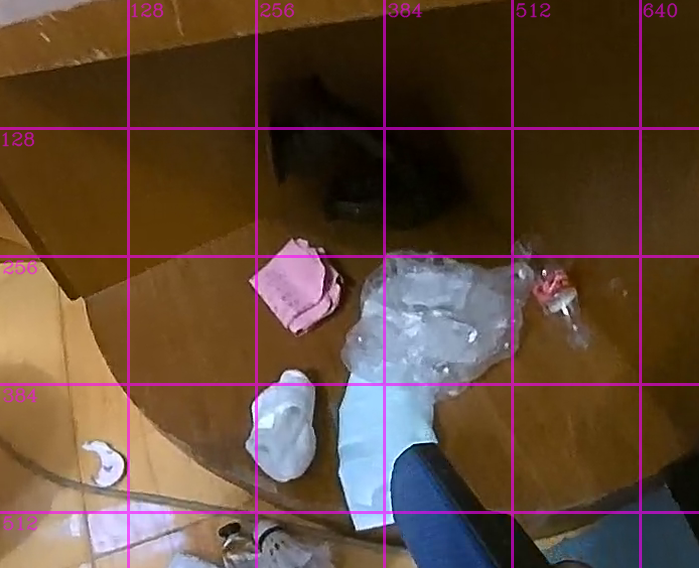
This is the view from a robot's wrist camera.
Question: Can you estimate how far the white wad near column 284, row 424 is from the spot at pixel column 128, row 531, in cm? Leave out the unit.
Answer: 24.3

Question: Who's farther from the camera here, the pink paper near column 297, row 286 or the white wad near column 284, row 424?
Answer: pink paper

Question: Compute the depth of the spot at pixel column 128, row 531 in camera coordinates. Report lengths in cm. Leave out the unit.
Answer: 52.2

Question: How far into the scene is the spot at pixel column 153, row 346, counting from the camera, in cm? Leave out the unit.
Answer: 51.3

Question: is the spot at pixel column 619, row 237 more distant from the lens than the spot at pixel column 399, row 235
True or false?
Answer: false

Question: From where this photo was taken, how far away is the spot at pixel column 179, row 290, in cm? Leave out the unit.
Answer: 55.6

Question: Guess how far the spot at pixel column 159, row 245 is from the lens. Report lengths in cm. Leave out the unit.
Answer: 57.2

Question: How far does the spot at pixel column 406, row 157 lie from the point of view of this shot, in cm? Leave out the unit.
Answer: 53.1

